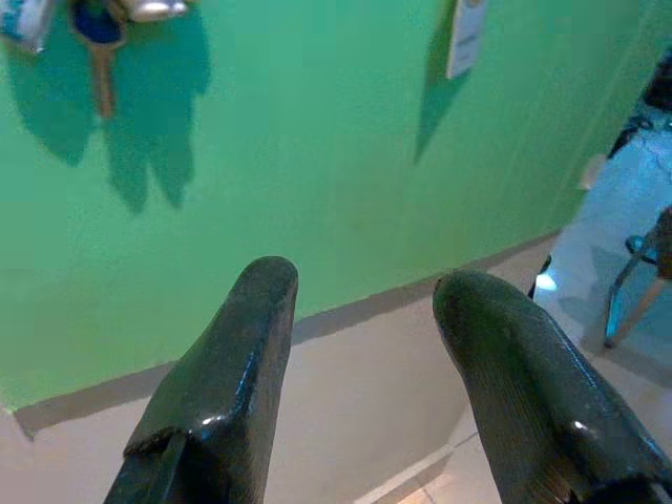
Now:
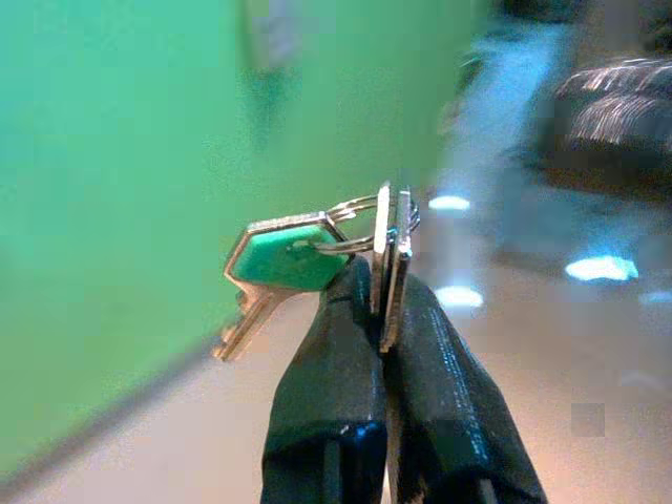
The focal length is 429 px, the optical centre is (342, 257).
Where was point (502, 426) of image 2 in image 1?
on the gripper
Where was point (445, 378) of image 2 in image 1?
on the gripper
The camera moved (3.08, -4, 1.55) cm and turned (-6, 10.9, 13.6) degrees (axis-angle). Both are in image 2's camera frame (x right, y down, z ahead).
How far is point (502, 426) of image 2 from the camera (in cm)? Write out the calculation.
Same point in image 1: it moves with the camera, so can't triangulate
Estimated depth: about 6.1 cm
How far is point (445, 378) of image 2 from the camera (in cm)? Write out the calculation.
Same point in image 1: it moves with the camera, so can't triangulate
Estimated depth: about 6.2 cm
